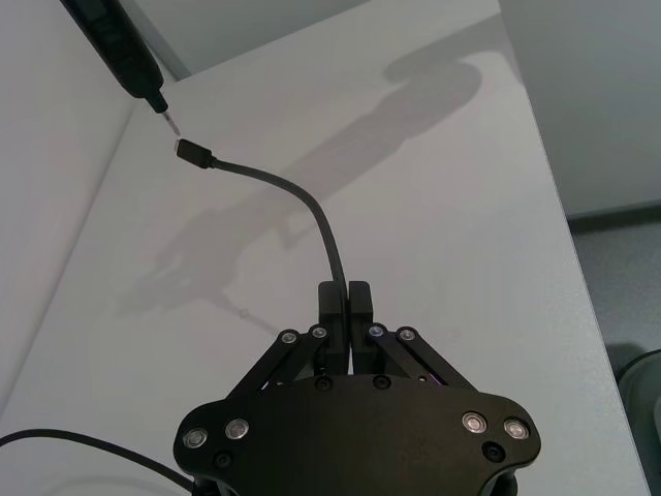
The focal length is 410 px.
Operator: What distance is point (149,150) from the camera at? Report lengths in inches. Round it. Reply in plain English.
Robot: The camera sees point (149,150) at a depth of 24in.
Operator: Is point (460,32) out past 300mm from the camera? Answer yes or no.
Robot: Yes
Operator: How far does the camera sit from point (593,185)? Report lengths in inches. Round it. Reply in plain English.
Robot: In this image, the depth of point (593,185) is roughly 32in.
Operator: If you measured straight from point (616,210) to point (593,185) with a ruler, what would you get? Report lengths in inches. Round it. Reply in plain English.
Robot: A straight line from point (616,210) to point (593,185) would be 4in long.
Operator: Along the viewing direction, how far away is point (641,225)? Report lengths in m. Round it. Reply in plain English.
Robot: The depth of point (641,225) is 0.86m.
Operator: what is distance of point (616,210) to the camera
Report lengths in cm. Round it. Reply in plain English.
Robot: The distance between the lens and point (616,210) is 86cm.
